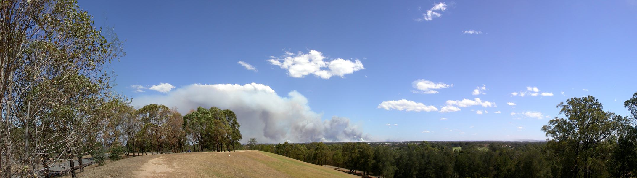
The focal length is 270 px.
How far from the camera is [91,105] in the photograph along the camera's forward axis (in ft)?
38.5

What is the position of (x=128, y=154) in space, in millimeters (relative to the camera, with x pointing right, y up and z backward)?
(-43107, -14817, -60906)

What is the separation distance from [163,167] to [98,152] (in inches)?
944

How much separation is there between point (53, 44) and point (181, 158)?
28.6 m

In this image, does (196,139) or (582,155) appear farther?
(196,139)

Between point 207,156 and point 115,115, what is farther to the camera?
point 207,156

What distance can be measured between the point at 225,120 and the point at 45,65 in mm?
60018

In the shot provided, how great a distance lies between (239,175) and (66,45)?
2406cm

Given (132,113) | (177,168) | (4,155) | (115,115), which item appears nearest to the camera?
(4,155)

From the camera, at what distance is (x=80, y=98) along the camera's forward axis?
37.0 feet

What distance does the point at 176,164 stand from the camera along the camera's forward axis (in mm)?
30625

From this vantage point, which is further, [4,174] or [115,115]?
[115,115]

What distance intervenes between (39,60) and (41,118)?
308cm

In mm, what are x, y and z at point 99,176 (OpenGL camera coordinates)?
(-17781, -7038, -21734)

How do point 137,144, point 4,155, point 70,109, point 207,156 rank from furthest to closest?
point 137,144
point 207,156
point 70,109
point 4,155

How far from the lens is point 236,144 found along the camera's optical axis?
7512cm

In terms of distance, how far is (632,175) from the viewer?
3109cm

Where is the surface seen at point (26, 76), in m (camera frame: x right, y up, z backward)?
(-10.83, 0.44, -9.94)

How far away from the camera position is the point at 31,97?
9.98m

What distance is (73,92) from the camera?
10859 millimetres

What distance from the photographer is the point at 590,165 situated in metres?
30.5

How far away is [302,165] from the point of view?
6462cm

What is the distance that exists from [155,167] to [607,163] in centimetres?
4891
